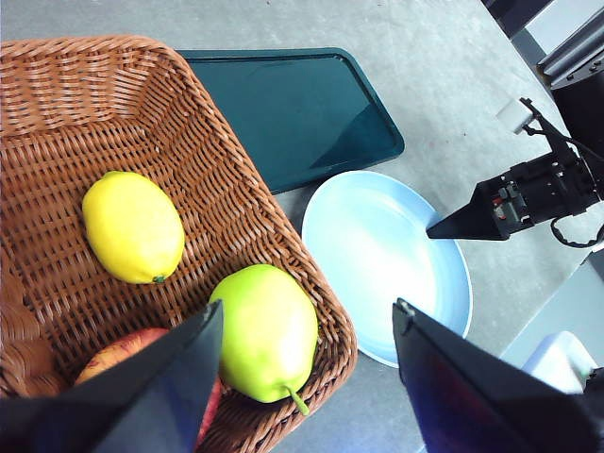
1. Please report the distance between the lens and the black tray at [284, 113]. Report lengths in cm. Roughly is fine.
45 centimetres
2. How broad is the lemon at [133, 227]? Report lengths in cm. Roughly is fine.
7 centimetres
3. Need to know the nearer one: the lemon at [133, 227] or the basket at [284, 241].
the lemon
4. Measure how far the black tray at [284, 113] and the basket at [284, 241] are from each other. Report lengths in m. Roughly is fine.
0.19 metres
